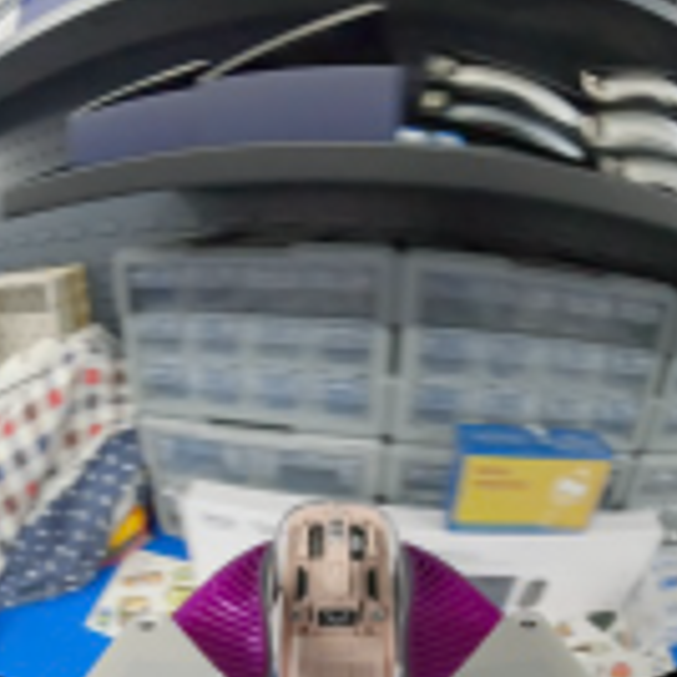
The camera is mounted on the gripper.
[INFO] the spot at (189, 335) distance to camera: 441 mm
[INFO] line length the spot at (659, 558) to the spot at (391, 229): 543 mm
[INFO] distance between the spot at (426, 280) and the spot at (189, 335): 244 mm
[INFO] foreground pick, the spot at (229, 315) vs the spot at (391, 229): The spot at (229, 315)
